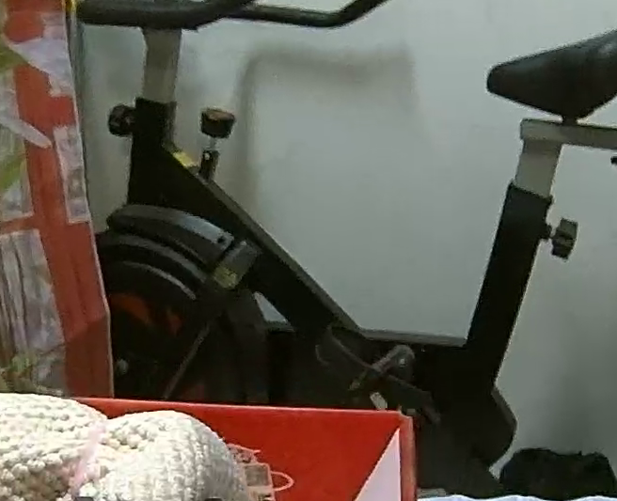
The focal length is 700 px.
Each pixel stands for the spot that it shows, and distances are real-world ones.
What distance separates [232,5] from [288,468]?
0.565 metres

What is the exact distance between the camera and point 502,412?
40.28 inches

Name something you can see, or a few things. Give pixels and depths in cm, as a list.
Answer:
- red box (333, 456): 36.4 cm

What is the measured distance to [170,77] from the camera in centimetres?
106.8

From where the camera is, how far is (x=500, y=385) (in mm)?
1265

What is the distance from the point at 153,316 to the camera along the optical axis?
1.159 m

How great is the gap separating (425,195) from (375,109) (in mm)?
174

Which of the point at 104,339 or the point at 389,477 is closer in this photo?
the point at 389,477

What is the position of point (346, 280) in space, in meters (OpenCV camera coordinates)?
(0.072, 0.055, 1.325)

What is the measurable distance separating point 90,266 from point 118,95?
34.1 cm

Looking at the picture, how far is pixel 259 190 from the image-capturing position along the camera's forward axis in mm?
1356

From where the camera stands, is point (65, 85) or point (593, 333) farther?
point (593, 333)

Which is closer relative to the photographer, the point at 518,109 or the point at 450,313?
the point at 518,109

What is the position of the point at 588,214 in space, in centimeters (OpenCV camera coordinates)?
(48.1, -7.2, 113.7)

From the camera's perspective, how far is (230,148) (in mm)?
1360

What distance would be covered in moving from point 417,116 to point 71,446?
113.1 cm

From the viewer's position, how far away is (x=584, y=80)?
2.529 ft

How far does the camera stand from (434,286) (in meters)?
1.264
